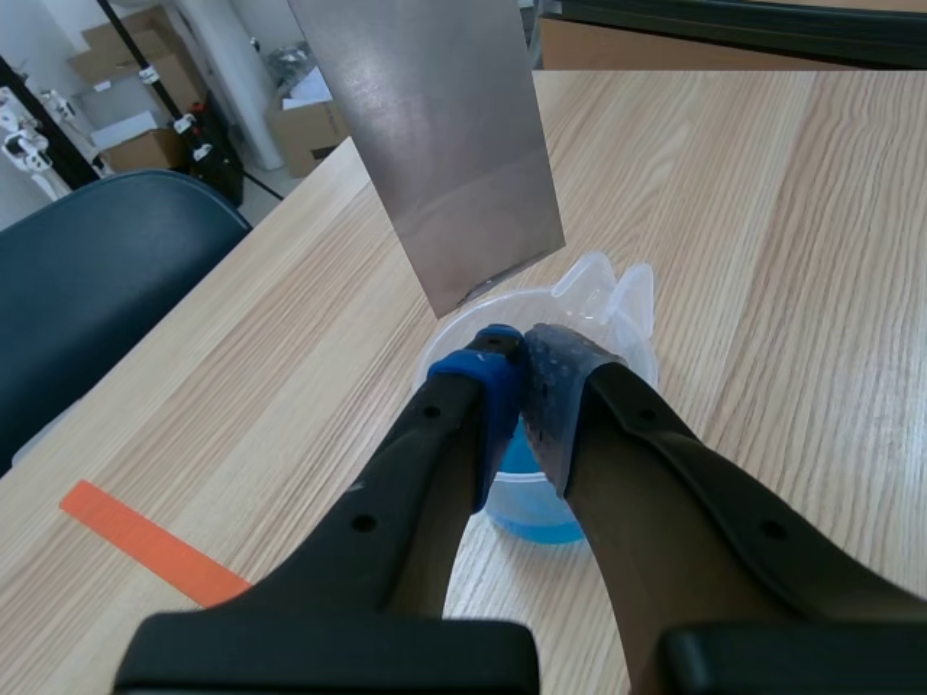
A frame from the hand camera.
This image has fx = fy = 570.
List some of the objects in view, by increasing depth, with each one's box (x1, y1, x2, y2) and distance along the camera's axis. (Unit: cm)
metal plate: [291, 0, 565, 316], 12.0 cm
clear plastic cup: [414, 252, 658, 543], 23.6 cm
orange tape strip: [59, 481, 251, 607], 29.7 cm
dark blue chair: [0, 171, 251, 475], 46.3 cm
cardboard box: [540, 17, 846, 71], 76.4 cm
black metal stand: [0, 56, 100, 190], 150.3 cm
cardboard box: [104, 129, 188, 172], 193.0 cm
cardboard box: [267, 98, 349, 177], 202.8 cm
cardboard box: [68, 7, 207, 110], 203.2 cm

